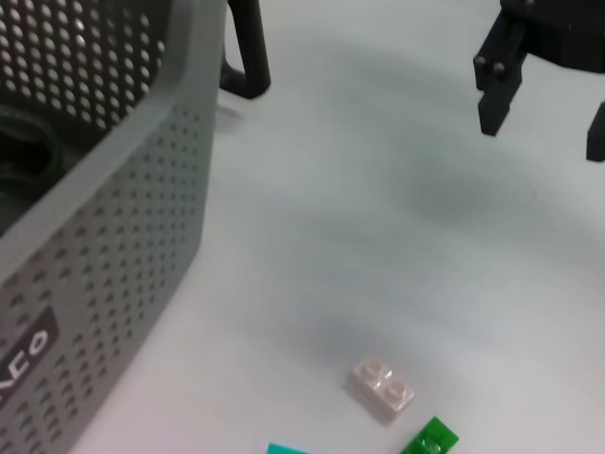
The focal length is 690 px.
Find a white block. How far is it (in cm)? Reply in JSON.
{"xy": [386, 391], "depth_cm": 34.4}
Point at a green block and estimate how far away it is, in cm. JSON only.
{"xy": [436, 436], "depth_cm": 33.2}
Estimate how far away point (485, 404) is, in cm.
36.0
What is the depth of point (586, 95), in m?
0.582
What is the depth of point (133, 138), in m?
0.226
